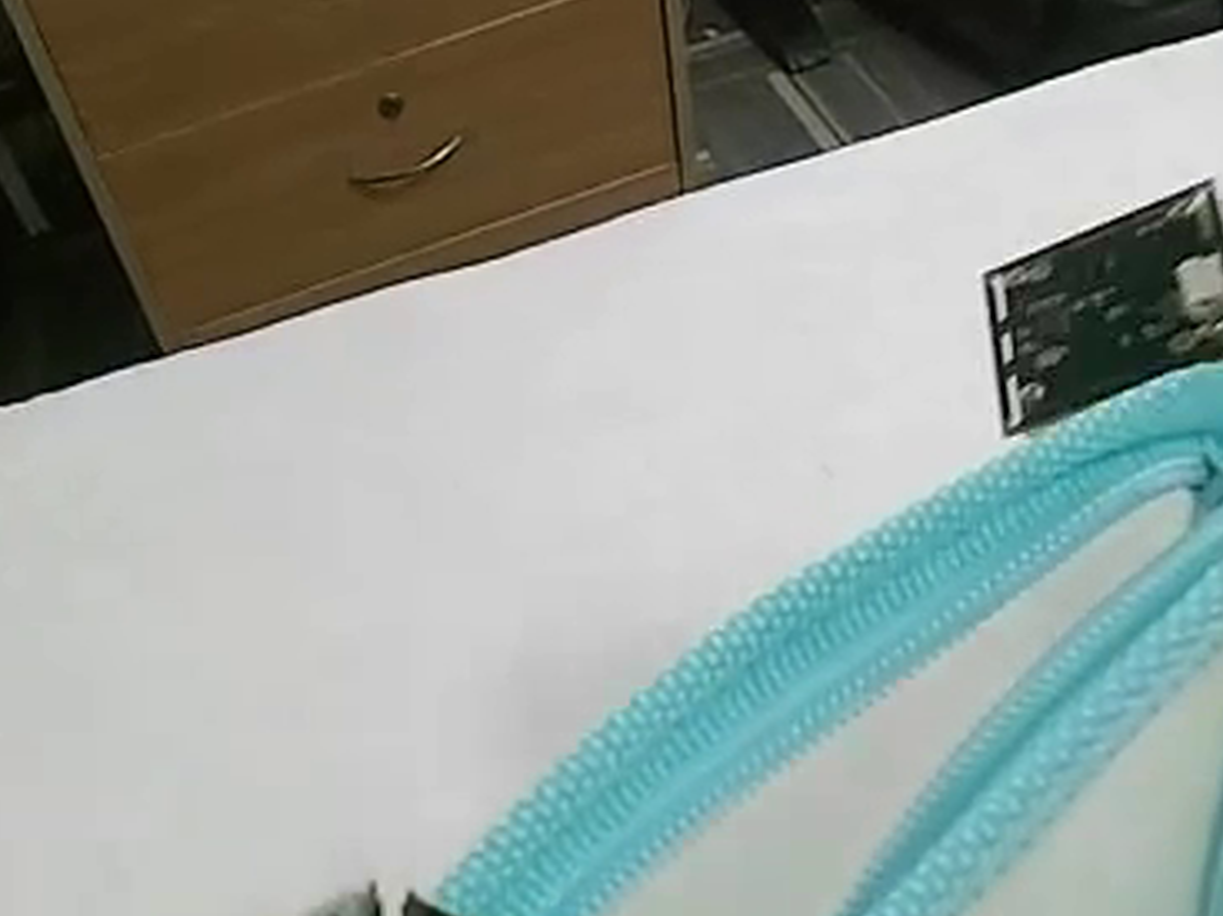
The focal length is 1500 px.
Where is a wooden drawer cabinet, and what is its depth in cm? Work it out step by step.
Pixel: (371, 58)
Edge pixels: (48, 88), (671, 88)
Apparent size = 671 - 48 = 623 px
True size ~ 67.4 cm
Depth = focal length * true size / apparent size = 1500 * 67.4 / 623 = 162.3 cm
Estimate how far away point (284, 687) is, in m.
0.515
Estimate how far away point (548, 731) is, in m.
0.478
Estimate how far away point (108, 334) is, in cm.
235.3
